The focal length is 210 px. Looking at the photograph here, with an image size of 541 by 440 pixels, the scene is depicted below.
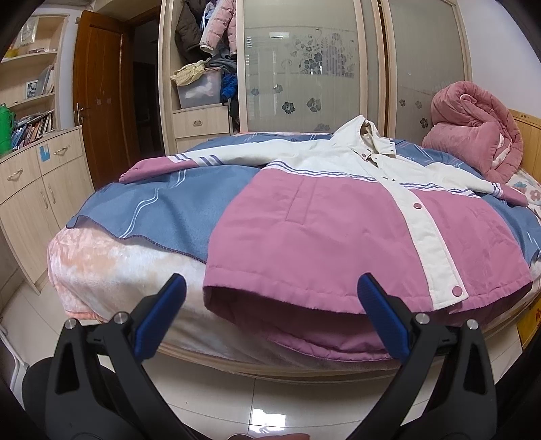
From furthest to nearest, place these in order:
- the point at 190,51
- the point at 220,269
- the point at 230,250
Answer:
the point at 190,51 > the point at 230,250 > the point at 220,269

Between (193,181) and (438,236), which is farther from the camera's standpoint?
(193,181)

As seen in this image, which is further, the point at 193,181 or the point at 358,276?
the point at 193,181

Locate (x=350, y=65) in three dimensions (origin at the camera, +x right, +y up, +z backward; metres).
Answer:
(0.495, 0.936, -0.987)

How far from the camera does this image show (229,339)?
209 mm

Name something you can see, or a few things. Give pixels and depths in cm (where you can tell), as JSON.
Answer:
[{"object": "blue blanket", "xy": [176, 216], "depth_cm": 26.3}, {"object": "cabinet", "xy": [30, 189]}]

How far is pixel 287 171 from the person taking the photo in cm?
37.5

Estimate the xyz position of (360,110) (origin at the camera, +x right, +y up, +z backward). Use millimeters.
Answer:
(572, 671, -1121)

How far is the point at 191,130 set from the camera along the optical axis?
52.59 inches

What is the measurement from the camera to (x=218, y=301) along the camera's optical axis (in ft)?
0.612

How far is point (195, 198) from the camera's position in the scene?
1.025 feet

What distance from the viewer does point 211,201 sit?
0.991 ft

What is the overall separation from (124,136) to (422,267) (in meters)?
2.484

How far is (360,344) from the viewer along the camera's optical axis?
171 millimetres

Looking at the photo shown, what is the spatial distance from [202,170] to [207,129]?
106.7 centimetres

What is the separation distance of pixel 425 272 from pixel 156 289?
0.312m

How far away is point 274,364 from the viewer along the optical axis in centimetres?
22.6

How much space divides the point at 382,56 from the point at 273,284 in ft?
5.038
